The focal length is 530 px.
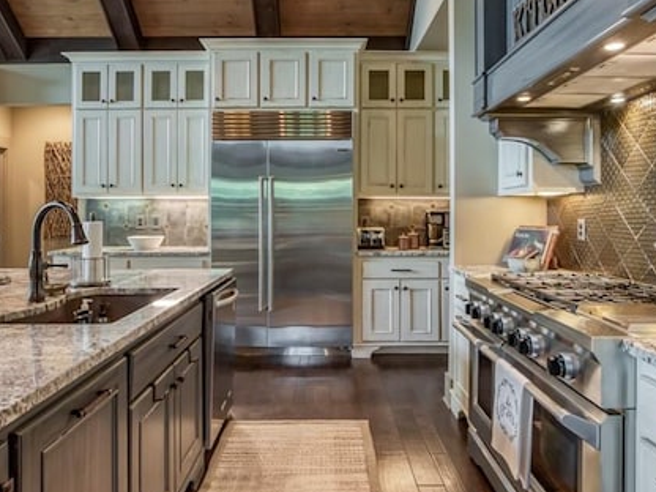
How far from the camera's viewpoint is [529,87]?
2117mm

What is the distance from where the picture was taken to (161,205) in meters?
5.32

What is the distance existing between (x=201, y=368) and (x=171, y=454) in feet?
1.75

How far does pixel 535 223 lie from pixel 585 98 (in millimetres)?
1132

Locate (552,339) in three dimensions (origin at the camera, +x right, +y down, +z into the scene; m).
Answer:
(0.75, 0.31, 1.79)

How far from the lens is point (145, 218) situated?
5.31 m

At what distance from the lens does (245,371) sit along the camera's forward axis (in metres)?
4.30

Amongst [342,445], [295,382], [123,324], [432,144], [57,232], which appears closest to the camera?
[123,324]

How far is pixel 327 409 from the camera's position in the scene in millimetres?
3487

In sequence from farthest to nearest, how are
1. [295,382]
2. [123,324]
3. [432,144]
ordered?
[432,144]
[295,382]
[123,324]

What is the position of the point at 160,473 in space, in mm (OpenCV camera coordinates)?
(-582, 787, 1869)

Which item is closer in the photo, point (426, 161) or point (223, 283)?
point (223, 283)

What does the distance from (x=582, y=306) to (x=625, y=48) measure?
33.3 inches

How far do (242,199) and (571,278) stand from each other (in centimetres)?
288

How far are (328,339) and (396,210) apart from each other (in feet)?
4.82

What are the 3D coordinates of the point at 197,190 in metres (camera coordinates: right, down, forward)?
(-1.23, -0.53, 4.99)

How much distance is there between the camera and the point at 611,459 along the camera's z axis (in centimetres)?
149

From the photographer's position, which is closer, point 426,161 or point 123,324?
point 123,324

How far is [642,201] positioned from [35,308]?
2.51 m

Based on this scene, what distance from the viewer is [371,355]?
4.76 meters

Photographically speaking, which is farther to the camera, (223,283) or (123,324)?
(223,283)

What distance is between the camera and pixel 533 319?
6.34 feet

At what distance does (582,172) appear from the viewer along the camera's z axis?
2.84m
